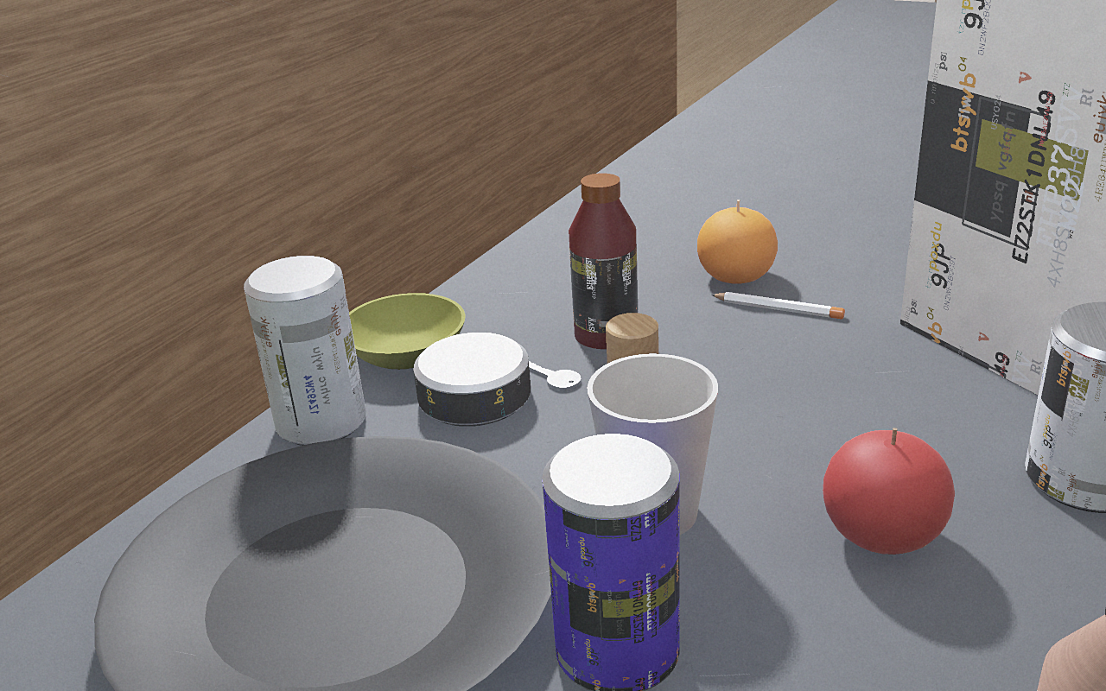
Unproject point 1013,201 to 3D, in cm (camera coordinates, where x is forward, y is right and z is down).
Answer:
(73.6, 31.5, -9.8)

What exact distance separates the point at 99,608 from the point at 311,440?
0.196 meters

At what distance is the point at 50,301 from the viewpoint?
100.0cm

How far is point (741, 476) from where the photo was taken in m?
0.705

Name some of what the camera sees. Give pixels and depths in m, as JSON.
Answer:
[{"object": "bowl", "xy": [403, 327], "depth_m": 0.896}, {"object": "bottle", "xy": [601, 260], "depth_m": 0.822}]

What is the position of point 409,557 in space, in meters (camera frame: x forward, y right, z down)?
(0.647, -0.087, 0.128)

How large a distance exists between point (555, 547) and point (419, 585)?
0.459ft

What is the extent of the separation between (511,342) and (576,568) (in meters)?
0.319

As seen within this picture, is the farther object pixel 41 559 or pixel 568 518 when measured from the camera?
pixel 41 559

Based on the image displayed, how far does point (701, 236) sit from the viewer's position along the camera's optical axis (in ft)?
3.058

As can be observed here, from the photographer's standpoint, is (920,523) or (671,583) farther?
(920,523)

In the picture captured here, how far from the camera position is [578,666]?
0.545 metres

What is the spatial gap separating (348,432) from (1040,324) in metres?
0.491

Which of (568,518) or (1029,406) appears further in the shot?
(1029,406)

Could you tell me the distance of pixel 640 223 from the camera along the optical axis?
1078mm

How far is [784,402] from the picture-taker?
77.9 centimetres

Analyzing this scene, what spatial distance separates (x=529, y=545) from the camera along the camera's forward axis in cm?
63.0

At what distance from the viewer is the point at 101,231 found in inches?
40.69
